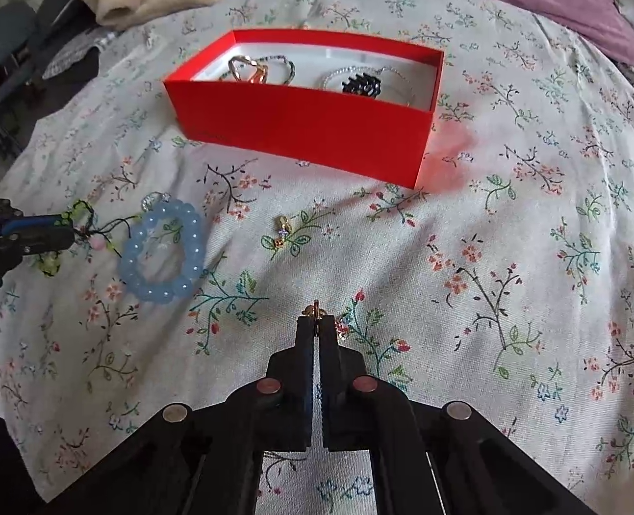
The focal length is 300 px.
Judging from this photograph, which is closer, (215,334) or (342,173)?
(215,334)

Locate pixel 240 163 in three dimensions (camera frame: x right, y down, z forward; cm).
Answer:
(-5.2, -6.3, 19.1)

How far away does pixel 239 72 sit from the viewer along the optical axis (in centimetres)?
19.6

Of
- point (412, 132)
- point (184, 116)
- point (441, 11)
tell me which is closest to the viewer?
point (412, 132)

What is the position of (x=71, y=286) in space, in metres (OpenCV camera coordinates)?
(-0.170, 0.021, 0.157)

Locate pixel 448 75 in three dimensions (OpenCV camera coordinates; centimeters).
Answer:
(12.2, -16.7, 22.3)

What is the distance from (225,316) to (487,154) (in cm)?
19.6

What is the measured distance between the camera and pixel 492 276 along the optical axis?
0.137 m

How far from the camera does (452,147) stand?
186 millimetres

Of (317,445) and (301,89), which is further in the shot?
(301,89)

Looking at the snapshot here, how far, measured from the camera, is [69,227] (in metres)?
0.157

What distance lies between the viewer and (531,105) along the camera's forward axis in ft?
0.656

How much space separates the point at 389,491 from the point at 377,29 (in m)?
0.385

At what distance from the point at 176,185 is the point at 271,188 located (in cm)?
7.3

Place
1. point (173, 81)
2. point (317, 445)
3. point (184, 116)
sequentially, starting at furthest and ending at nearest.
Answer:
point (184, 116), point (173, 81), point (317, 445)

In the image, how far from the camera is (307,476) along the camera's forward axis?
0.342 ft

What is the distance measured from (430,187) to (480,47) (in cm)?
23.9

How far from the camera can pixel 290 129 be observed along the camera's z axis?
0.551 ft

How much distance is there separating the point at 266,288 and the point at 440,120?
7.06 inches

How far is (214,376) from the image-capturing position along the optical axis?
0.130 meters

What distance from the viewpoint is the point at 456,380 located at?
0.390 feet

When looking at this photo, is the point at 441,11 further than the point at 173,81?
Yes
